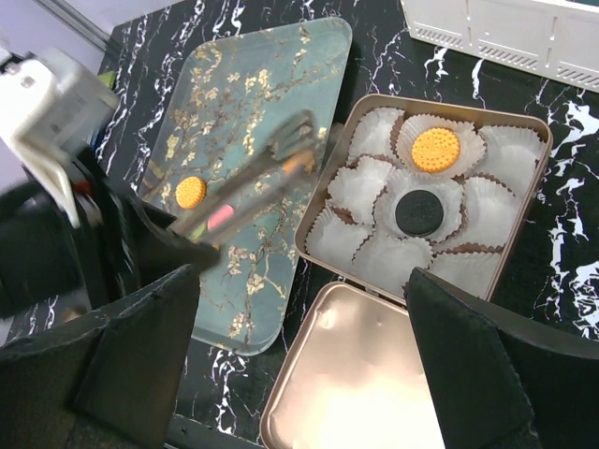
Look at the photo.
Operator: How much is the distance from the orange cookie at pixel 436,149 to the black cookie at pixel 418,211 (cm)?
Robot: approx. 6.9 cm
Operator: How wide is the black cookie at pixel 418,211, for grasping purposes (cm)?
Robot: approx. 4.5 cm
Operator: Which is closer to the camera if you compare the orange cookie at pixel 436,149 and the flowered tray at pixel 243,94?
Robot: the orange cookie
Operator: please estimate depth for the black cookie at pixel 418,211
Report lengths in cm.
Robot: approx. 35.7 cm
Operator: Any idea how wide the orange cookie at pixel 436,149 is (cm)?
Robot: approx. 4.7 cm
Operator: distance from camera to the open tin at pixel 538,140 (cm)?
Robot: approx. 30.6 cm
